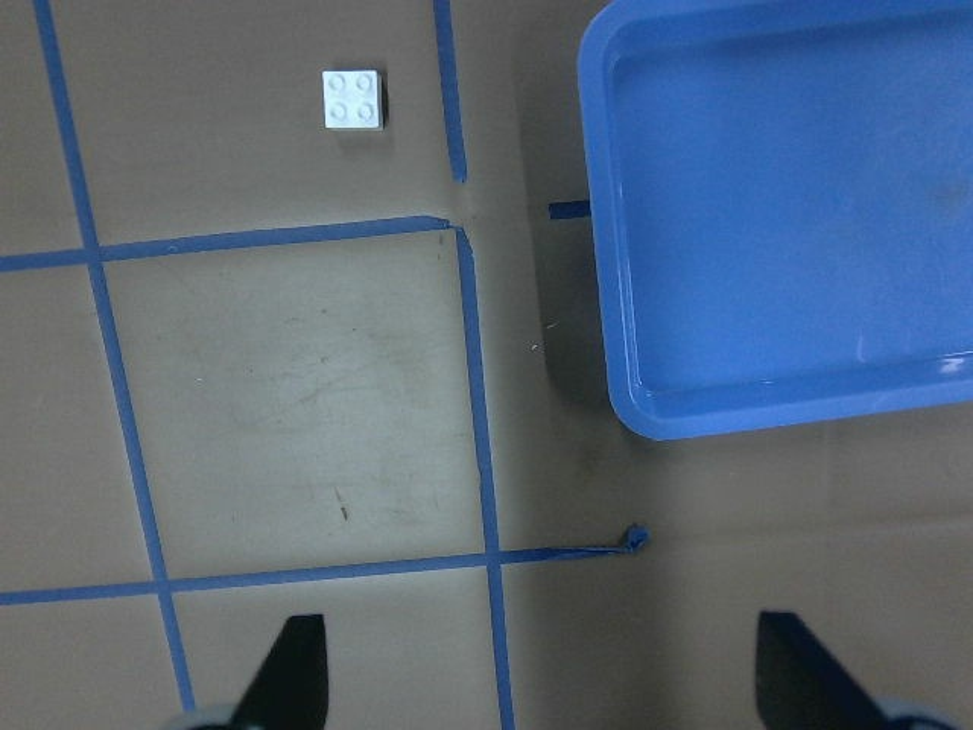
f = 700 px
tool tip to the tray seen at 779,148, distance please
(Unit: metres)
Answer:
0.383
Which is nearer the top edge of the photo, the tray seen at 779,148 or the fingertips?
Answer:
the tray seen at 779,148
